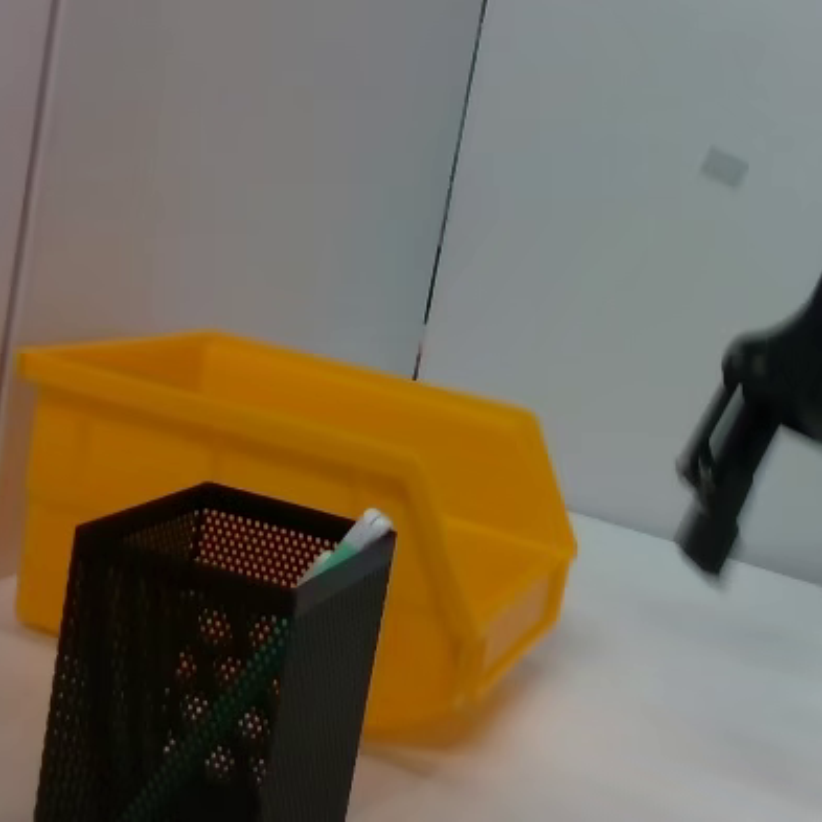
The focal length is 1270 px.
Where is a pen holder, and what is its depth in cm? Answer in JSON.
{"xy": [206, 678], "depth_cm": 35.4}
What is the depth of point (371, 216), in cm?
83.2
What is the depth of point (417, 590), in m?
0.480
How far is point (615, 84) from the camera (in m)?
0.886
